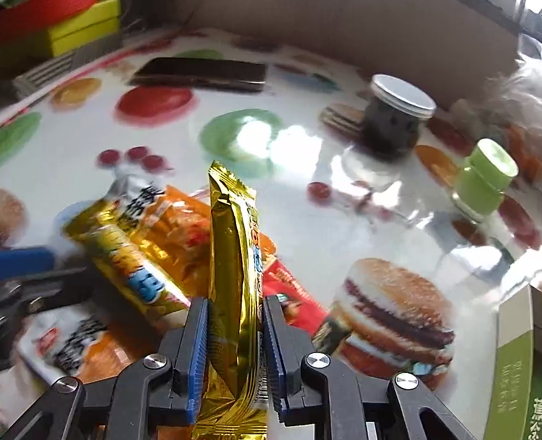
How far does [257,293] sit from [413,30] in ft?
1.698

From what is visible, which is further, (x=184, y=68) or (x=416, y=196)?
(x=184, y=68)

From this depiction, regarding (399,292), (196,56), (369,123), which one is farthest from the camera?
(196,56)

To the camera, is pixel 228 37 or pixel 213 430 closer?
pixel 213 430

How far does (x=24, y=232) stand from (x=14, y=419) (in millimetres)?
130

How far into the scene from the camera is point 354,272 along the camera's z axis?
0.586 ft

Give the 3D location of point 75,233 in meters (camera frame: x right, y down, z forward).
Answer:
(-0.115, 0.007, 0.145)

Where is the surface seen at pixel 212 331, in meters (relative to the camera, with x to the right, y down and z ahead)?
(-0.021, 0.043, 0.105)

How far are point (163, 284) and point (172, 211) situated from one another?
0.048 m

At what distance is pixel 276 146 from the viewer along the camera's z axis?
24.8cm

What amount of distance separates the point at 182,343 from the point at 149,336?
6.0cm

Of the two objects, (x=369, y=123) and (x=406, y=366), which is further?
(x=369, y=123)

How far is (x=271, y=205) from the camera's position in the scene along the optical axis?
0.668ft

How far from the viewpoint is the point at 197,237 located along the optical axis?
0.154 meters

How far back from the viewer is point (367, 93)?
14.53 inches

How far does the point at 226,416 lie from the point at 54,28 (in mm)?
490

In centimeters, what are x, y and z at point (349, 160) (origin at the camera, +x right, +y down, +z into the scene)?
(7.1, -5.3, 25.3)

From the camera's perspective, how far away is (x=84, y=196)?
0.601 ft

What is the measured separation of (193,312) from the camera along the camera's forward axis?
0.336ft

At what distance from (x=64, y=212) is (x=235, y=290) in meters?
0.150

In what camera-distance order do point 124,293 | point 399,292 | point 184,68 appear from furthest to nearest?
1. point 184,68
2. point 399,292
3. point 124,293

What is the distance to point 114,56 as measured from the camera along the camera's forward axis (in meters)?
0.367

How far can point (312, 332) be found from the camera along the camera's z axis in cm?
12.7
